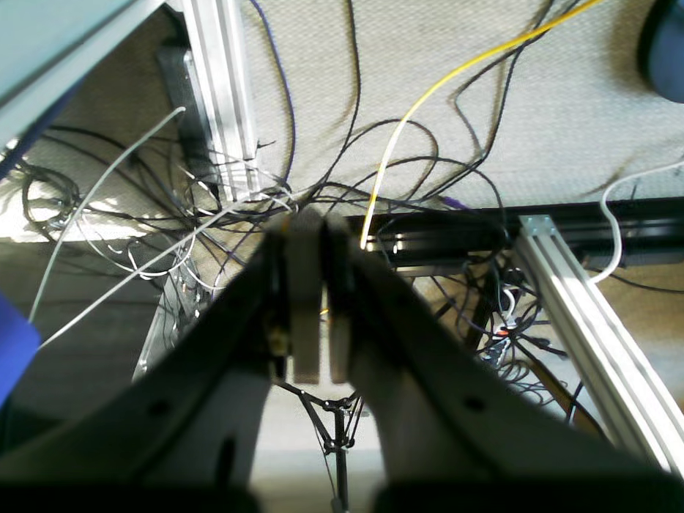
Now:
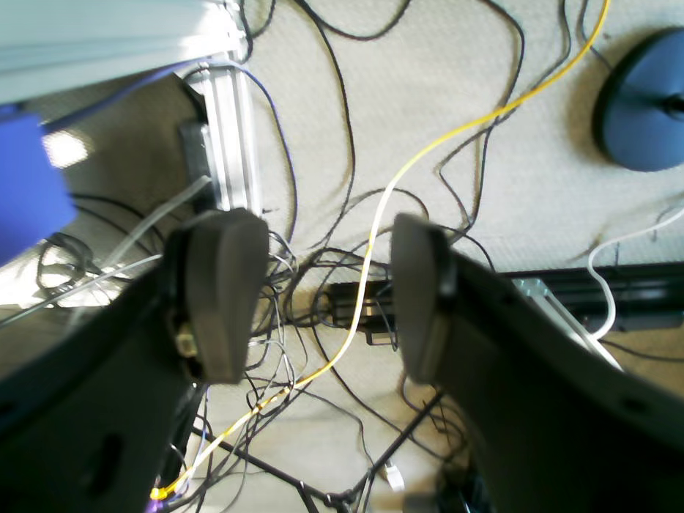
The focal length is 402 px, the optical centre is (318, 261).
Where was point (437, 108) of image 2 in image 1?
[460, 26]
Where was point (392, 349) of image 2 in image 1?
hidden
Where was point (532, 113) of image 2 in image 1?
[573, 30]
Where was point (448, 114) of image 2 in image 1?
[472, 33]
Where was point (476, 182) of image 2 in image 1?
[494, 112]
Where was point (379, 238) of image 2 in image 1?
[384, 172]
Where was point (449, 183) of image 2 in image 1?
[464, 114]
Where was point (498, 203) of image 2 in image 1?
[516, 136]
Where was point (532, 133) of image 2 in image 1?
[566, 57]
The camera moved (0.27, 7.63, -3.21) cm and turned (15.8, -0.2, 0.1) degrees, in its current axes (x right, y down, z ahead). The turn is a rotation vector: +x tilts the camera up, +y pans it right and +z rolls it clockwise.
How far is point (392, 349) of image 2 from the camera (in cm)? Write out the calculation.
Match in image 1: hidden, so can't triangulate
Depth ≈ 82.6 cm
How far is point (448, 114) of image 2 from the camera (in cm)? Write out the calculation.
Match in image 1: (472, 33)
Lens distortion: small
Without the rotation = (472, 33) rotated by (-15.8, 0.2, -0.1) degrees = (457, 162)
Shift in y = 162 - 114 = 48 px
Pixels from centre = 162 - 261 = -99 px
Depth = (focal length * move down - pixels from centre * move ahead) / shift = (402 * 7.63 - (-99) * (-3.21)) / 48 = (3067.26 - 317.79) / 48 = 2749.47 / 48 = 57.3 cm
